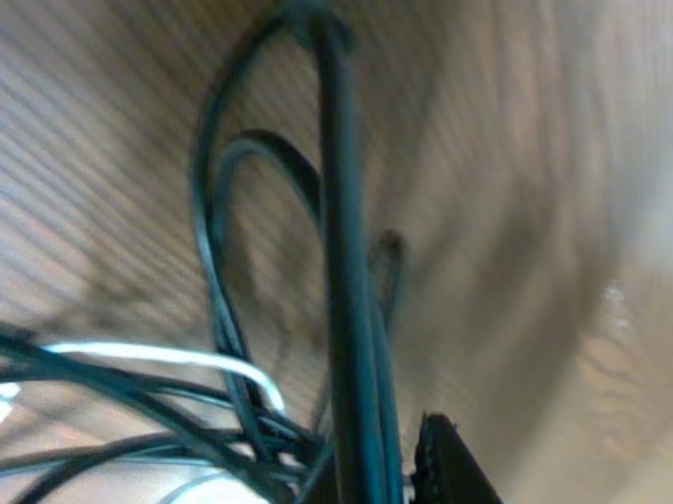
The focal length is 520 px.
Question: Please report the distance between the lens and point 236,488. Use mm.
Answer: ~223 mm

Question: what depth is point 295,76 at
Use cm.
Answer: ~14.6 cm

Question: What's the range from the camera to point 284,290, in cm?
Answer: ~18.3 cm

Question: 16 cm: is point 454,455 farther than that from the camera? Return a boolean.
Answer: false

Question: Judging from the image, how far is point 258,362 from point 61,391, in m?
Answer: ~0.062 m

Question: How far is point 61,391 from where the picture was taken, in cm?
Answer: ~15.9 cm

